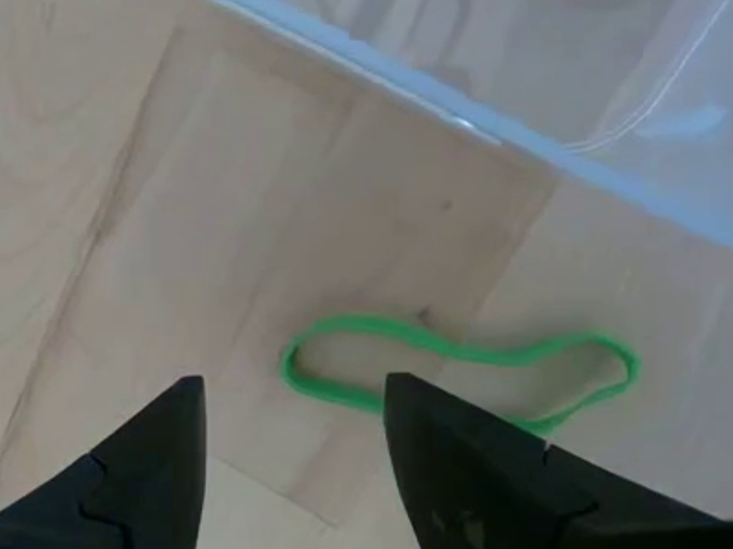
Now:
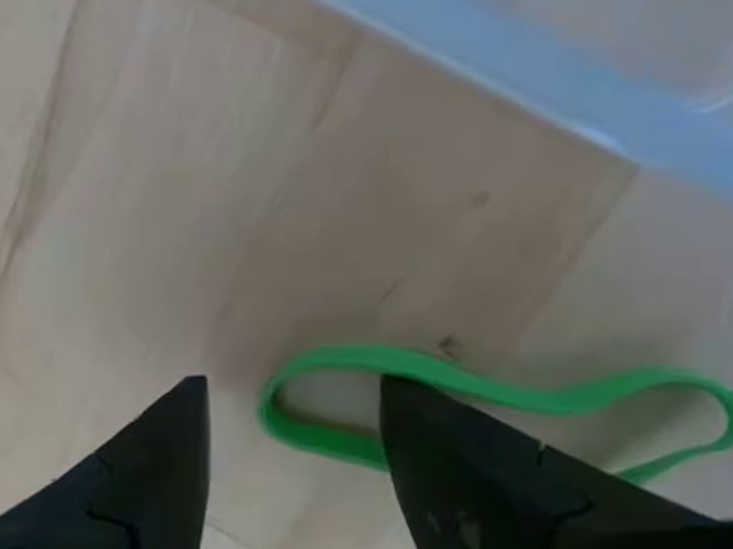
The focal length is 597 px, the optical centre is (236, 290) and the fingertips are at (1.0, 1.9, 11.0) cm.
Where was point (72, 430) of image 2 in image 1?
[129, 389]
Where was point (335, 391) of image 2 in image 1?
[341, 348]
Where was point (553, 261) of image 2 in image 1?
[499, 252]
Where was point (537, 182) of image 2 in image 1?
[486, 194]
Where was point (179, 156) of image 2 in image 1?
[225, 177]
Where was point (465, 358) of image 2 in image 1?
[437, 326]
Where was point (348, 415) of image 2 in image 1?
[349, 371]
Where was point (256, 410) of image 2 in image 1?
[277, 366]
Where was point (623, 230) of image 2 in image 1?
[548, 228]
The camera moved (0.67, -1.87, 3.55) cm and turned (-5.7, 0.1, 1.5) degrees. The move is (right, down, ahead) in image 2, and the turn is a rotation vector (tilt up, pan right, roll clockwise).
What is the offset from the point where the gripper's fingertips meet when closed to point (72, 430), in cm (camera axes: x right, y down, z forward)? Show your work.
Match in image 1: (129, 389)
Lens distortion: small
Without the rotation = (129, 389) rotated by (5.7, -0.1, -1.5) degrees = (131, 332)
Disparity in y = 332 - 430 = -98 px
Pixels from centre = 332 - 290 = 42 px
Depth = (focal length × move down - pixels from centre × move ahead) / disparity = (597 × (-1.87) - 42 × 3.55) / (-98) = (-1116.39 - 149.1) / (-98) = -1265.49 / (-98) = 12.9 cm
Right of the camera = (x - centre x) × depth / focal length = (72 - 236) × 12.9 / 597 = -3.5 cm
Down from the camera = (y - centre y) × depth / focal length = (430 - 290) × 12.9 / 597 = 3.0 cm
From the fingertips = (right, down, depth) - fingertips = (-3.5, 3.0, 12.9) - (1.0, 1.9, 11.0) = (-4.5, 1.1, 1.9) cm
Is that point where the fingertips would close? no
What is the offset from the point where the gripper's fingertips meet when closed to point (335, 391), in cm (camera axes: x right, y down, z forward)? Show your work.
Match in image 1: (341, 348)
Lens distortion: small
Without the rotation = (341, 348) rotated by (5.7, -0.1, -1.5) degrees = (340, 286)
Disparity in y = 286 - 391 = -105 px
Pixels from centre = 286 - 290 = -4 px
Depth = (focal length × move down - pixels from centre × move ahead) / disparity = (597 × (-1.87) - (-4) × 3.55) / (-105) = (-1116.39 - (-14.2)) / (-105) = -1102.19 / (-105) = 10.5 cm
Right of the camera = (x - centre x) × depth / focal length = (335 - 236) × 10.5 / 597 = 1.7 cm
Down from the camera = (y - centre y) × depth / focal length = (391 - 290) × 10.5 / 597 = 1.8 cm
From the fingertips = (right, down, depth) - fingertips = (1.7, 1.8, 10.5) - (1.0, 1.9, 11.0) = (0.7, -0.1, -0.5) cm
Is that point where the fingertips would close? yes
